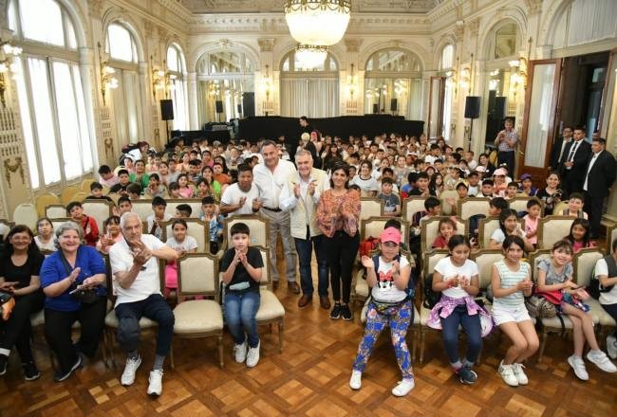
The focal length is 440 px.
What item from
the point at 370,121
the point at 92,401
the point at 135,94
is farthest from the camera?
the point at 370,121

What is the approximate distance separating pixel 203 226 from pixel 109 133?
7.01 m

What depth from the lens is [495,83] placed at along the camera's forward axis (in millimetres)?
16016

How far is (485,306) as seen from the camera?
3.78 metres

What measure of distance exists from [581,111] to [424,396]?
8.02 metres

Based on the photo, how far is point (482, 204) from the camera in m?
5.41

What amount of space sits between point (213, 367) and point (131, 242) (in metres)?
1.24

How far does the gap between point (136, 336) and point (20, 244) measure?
123 cm

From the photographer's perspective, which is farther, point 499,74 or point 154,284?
point 499,74

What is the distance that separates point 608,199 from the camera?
7.15 meters

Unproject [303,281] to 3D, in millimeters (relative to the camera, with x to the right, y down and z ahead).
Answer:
(-56, 791, 4723)

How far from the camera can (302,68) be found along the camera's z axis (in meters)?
17.8

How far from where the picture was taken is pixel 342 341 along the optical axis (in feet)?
13.3

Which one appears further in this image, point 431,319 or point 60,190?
point 60,190

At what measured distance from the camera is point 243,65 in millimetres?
18703

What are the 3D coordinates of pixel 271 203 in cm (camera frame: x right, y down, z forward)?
(-41, -6, 478)

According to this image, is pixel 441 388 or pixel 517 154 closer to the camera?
pixel 441 388

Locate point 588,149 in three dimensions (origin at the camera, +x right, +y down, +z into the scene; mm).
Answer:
(4475, -947, 7012)

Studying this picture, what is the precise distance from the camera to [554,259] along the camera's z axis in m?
3.76

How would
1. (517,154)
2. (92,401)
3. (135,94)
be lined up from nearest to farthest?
1. (92,401)
2. (517,154)
3. (135,94)

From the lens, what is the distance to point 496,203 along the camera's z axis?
4.95m

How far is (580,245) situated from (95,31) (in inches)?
389

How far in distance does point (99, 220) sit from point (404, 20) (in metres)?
14.5
